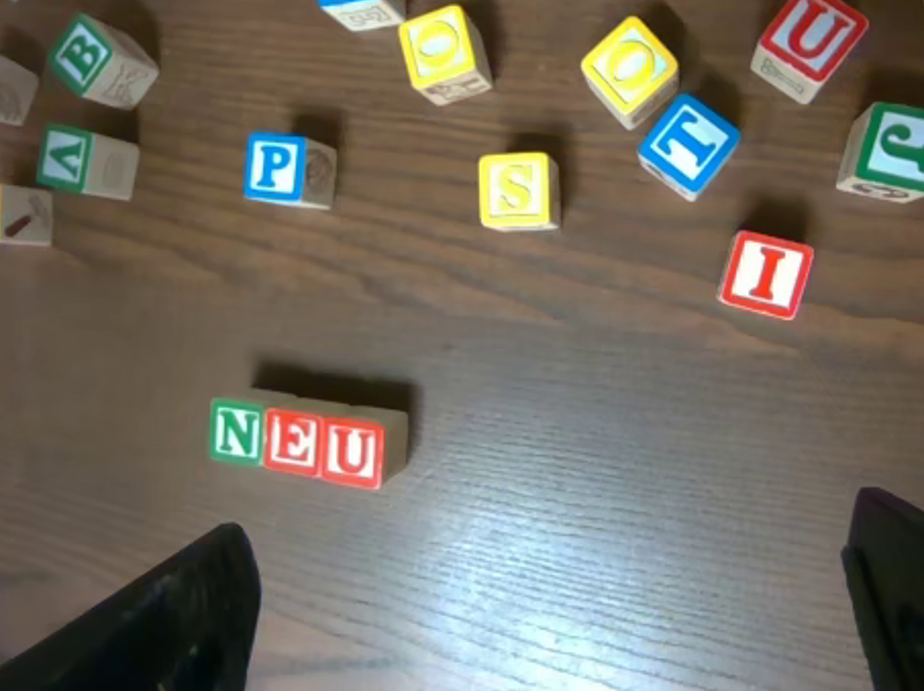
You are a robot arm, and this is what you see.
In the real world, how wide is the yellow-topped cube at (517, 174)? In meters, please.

~0.033 m

